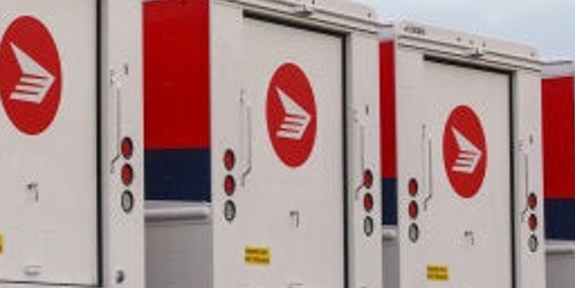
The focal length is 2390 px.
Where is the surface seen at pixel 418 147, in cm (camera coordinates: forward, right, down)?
(2202, 121, 3)

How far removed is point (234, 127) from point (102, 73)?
1.63 m

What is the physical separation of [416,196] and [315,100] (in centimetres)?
189

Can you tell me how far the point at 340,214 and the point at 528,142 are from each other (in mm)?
3312

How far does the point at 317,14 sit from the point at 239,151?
1.74 meters

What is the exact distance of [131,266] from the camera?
59.9 ft

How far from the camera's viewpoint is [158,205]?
1935 cm

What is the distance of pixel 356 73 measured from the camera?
21.0 meters

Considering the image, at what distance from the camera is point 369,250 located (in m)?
21.0

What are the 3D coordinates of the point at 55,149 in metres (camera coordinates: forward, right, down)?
(17.77, -1.73, 0.04)

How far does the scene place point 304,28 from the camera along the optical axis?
20.6m

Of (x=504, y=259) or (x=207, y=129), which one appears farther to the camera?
(x=504, y=259)

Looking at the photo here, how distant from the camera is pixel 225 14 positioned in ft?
63.6

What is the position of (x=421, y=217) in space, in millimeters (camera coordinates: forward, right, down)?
(22033, 1229, 671)

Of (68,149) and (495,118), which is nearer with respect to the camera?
(68,149)

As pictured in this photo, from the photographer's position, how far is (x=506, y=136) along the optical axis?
23.3 m

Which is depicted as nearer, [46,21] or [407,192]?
[46,21]

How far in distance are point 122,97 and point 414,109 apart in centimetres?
445

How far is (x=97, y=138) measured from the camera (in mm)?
18191

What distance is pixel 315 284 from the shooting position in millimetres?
20454

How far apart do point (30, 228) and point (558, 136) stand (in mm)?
8592
